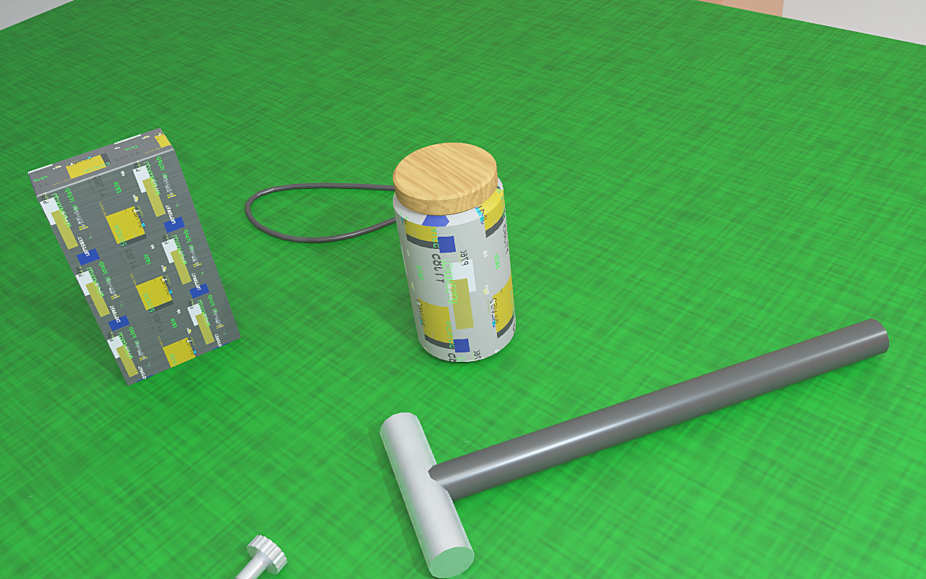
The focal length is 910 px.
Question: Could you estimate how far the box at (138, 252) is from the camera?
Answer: Around 24.3 inches.

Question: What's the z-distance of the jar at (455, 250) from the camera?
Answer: Around 22.9 inches.

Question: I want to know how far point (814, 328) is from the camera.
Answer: Around 25.2 inches.

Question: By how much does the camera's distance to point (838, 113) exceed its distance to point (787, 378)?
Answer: Around 10.8 inches.

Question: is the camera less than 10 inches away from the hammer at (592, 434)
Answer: No.

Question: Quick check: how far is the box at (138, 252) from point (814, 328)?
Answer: Around 18.6 inches.

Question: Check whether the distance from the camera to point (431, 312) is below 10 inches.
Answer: No.

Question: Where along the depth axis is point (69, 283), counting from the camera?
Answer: Around 30.7 inches.

